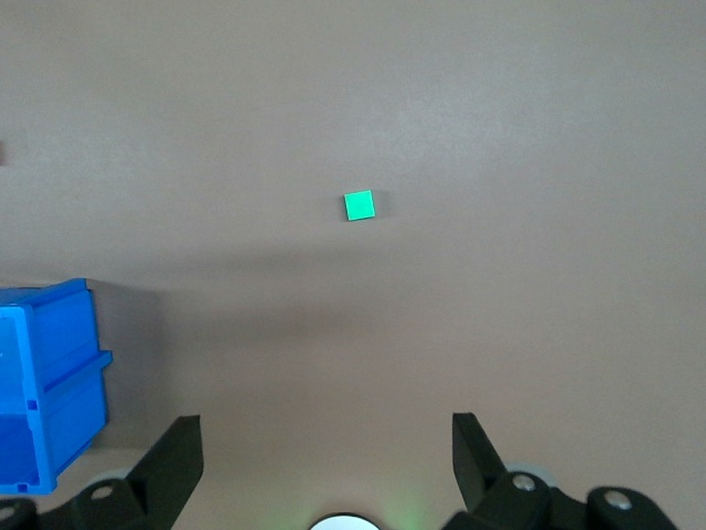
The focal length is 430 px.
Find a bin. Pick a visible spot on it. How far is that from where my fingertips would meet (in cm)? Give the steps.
Where the fingertips would meet: at (327, 422), depth: about 16.4 cm
Bin: at (50, 381), depth: about 54.9 cm
Ahead = object depth - fingertip depth = 54.9 - 16.4 = 38.5 cm
Right of the fingertips: about -38.6 cm
Down from the fingertips: about 8.9 cm
Total distance = sqrt(ahead^2 + right^2 + down^2) = sqrt(38.5^2 + (-38.6)^2 + 8.9^2) = 55.2 cm
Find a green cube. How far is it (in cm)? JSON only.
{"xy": [359, 205], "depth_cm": 57.4}
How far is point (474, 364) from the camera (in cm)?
63.0
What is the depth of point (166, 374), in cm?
66.2
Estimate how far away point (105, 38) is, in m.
0.56
